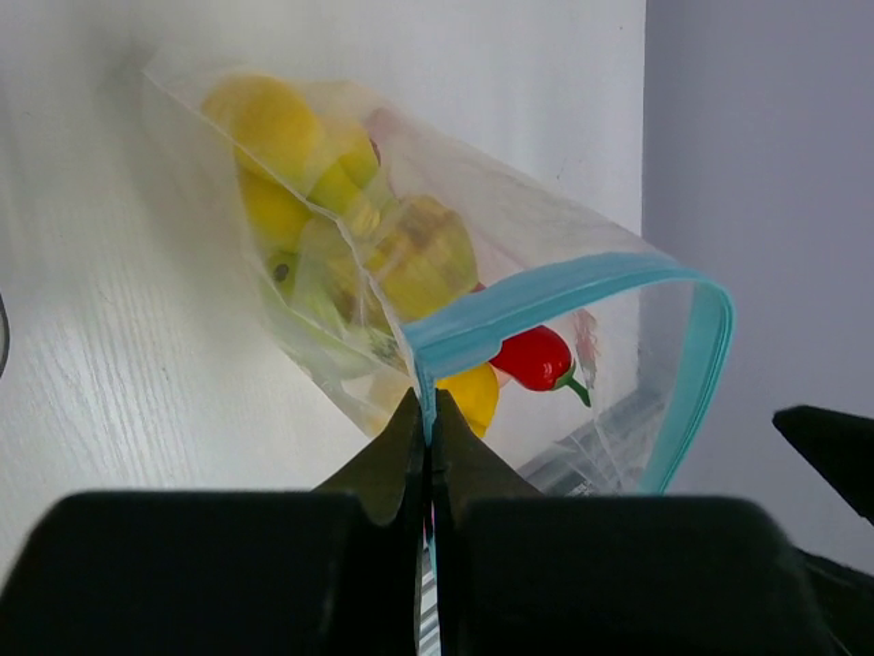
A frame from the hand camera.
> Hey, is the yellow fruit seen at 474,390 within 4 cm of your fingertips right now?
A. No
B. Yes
A.
